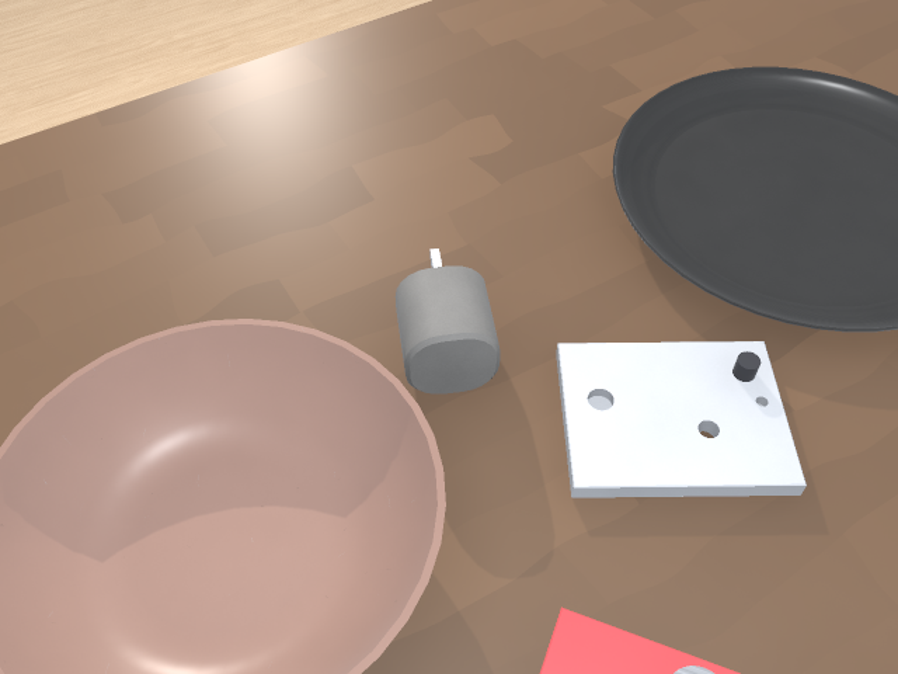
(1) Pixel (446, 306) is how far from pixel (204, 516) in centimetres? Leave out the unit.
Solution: 12.9
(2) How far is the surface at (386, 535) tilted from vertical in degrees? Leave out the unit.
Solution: 53
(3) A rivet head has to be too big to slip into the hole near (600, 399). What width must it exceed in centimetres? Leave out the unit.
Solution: 1.1
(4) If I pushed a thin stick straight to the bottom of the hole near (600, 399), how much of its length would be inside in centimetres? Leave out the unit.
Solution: 0.5
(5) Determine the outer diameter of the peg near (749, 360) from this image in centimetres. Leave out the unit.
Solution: 1.0
